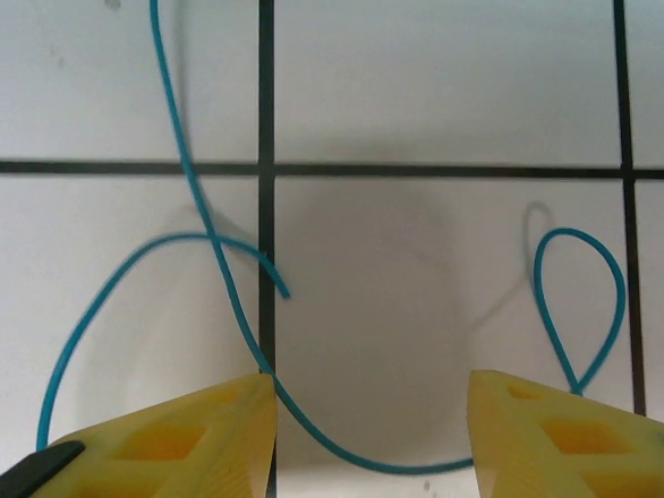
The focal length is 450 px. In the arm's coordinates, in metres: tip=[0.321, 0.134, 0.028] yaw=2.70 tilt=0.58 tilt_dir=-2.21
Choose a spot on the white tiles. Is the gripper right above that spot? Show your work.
White tiles: pixel (453, 68)
Going straight down, the gripper lands at: (362, 376)
Error right in the picture ≈ 0.026 m
Error up in the picture ≈ 0.080 m
Picture right, in the arm's axes = (cos(yaw), sin(yaw)) = (cos(2.70), sin(2.70)) = (-0.904, 0.427)
Picture up, in the arm's axes = (-sin(yaw), cos(yaw)) = (-0.427, -0.904)
Move = error right × picture right + error up × picture up = 0.026 × (-0.904, 0.427) + 0.080 × (-0.427, -0.904) = (-0.058, -0.061) m
New position = tip + move = (0.321, 0.134) + (-0.058, -0.061) = (0.263, 0.073) m
Distance to move = √((-0.058)² + (-0.061)²) = 0.084 m
Lined up (within 0.02 m)? 0.084 ≥ 0.02, so no
